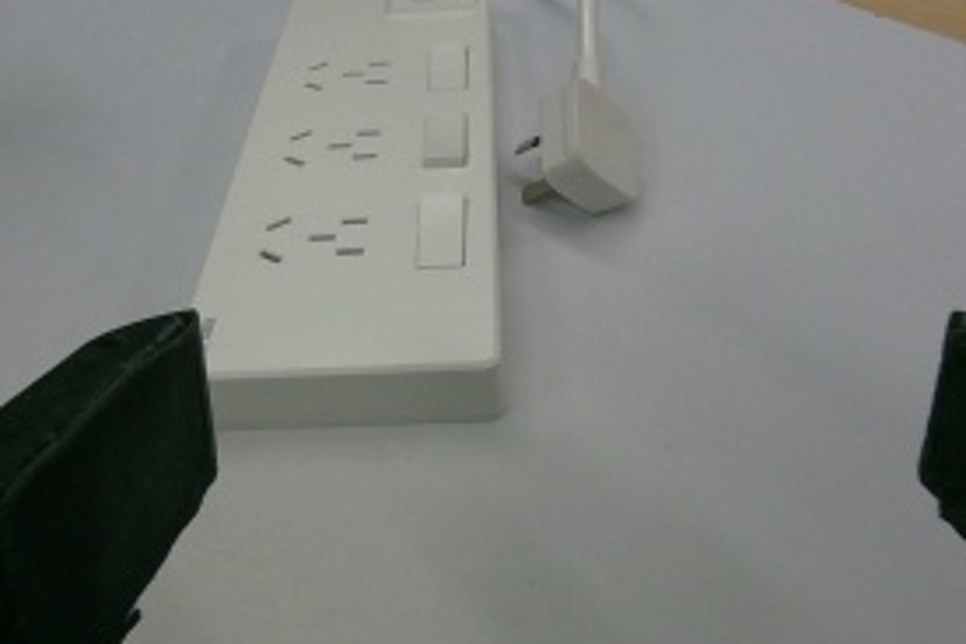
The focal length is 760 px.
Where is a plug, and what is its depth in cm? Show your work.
Position in the image: (586, 141)
Opposite edges: (579, 78), (579, 204)
Span in the image = 204 - 78 = 126 px
Real span ≈ 4.0 cm
Distance = focal length * real span / span in the image = 760 * 4.0 / 126 = 24.1 cm
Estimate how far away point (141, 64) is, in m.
0.346
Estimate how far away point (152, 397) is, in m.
0.075
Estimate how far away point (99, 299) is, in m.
0.247
